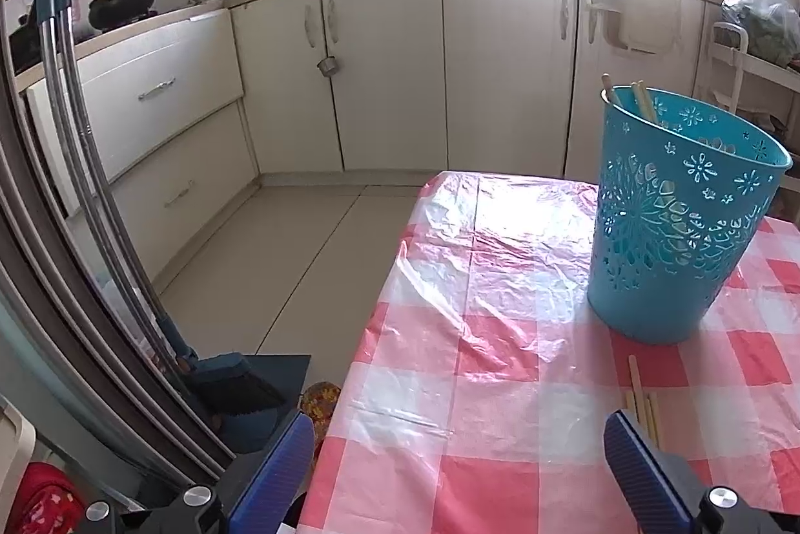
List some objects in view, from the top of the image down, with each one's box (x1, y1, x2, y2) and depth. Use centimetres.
- blue plastic basket: [588, 87, 792, 344]; 18.5 cm
- white kitchen cabinet: [68, 105, 254, 279]; 88.8 cm

